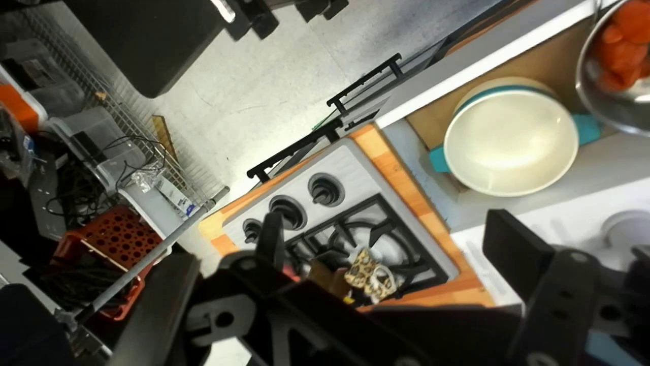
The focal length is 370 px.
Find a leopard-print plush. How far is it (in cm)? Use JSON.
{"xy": [361, 269], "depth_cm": 46.4}
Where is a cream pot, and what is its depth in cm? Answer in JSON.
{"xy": [513, 136], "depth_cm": 43.1}
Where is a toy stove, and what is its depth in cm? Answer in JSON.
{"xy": [350, 157], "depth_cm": 42.9}
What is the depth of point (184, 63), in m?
0.302
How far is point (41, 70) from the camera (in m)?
1.268
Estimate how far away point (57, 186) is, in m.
1.258
